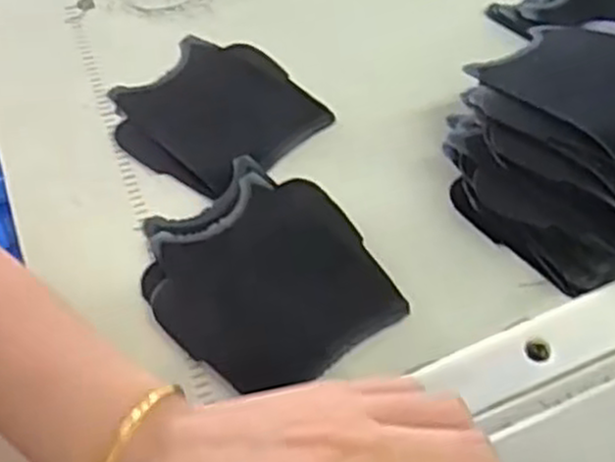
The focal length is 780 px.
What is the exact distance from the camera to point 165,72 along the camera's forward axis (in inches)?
18.63

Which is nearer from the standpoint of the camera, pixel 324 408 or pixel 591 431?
pixel 324 408

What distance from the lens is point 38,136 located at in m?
0.450

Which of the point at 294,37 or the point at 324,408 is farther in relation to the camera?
the point at 294,37

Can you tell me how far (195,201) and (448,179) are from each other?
0.469 ft

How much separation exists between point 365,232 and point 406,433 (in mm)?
160

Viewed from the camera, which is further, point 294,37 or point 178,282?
point 294,37

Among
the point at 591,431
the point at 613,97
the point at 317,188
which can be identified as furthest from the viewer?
the point at 317,188

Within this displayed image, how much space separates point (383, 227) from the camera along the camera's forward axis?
41.5 centimetres

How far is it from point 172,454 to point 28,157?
0.237m

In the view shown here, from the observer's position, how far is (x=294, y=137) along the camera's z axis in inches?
17.67

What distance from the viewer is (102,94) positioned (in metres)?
0.459

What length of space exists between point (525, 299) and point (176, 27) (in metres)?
0.274

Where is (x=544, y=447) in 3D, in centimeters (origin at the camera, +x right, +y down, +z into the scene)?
(10.2, 9.3, 34.3)

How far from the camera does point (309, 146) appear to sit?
44.7cm

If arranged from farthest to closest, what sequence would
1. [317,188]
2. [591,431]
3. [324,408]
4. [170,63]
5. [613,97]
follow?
1. [170,63]
2. [317,188]
3. [613,97]
4. [591,431]
5. [324,408]

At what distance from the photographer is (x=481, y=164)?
1.335ft

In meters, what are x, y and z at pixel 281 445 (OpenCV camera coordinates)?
(-0.009, 0.071, 0.263)

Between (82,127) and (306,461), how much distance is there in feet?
0.883

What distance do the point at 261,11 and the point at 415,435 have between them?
0.328m

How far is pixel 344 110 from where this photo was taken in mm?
464

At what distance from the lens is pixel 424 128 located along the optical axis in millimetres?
460

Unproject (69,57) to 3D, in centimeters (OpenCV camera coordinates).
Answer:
(-14.9, -10.8, 47.7)
